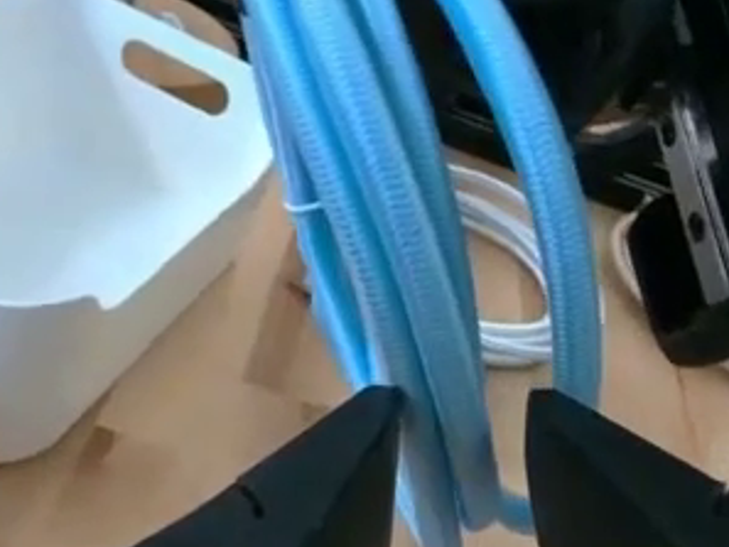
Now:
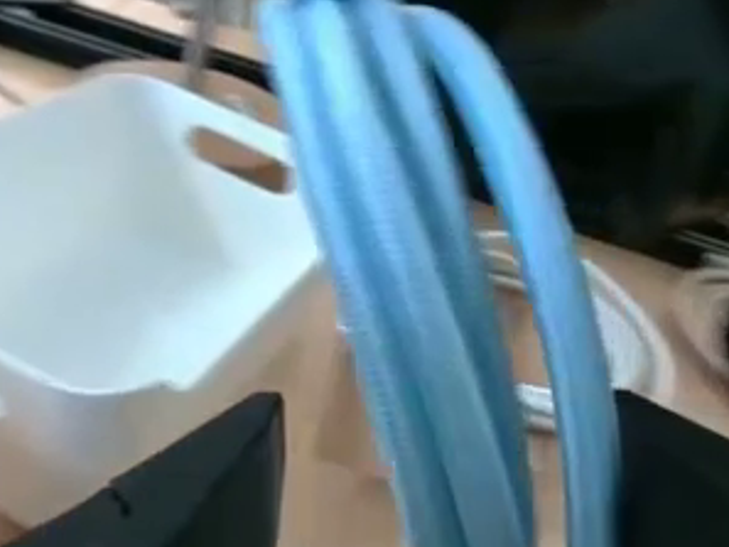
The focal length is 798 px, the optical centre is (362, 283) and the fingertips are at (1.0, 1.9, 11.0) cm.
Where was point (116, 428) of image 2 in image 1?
[39, 345]
